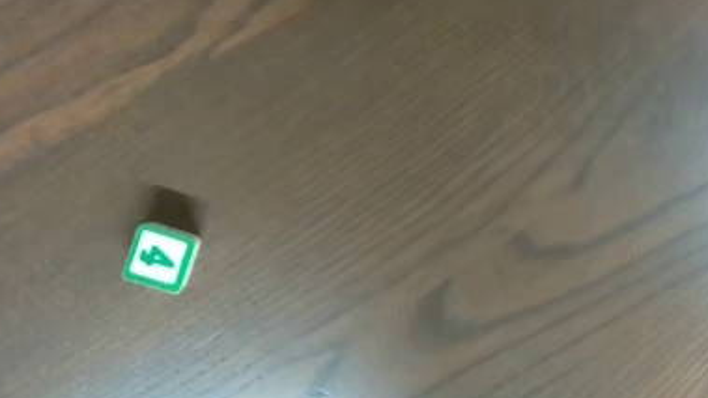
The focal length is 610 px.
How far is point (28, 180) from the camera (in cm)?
32.0
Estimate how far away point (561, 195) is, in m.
0.382
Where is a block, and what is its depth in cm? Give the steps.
Pixel: (161, 255)
Opposite edges: (153, 287), (171, 227)
Apparent span = √((171 - 153)² + (287 - 227)²) = 63 px
Real span ≈ 3.1 cm
Depth = focal length × real span / apparent span = 610 × 3.1 / 63 = 30.0 cm
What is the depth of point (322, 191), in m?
0.352
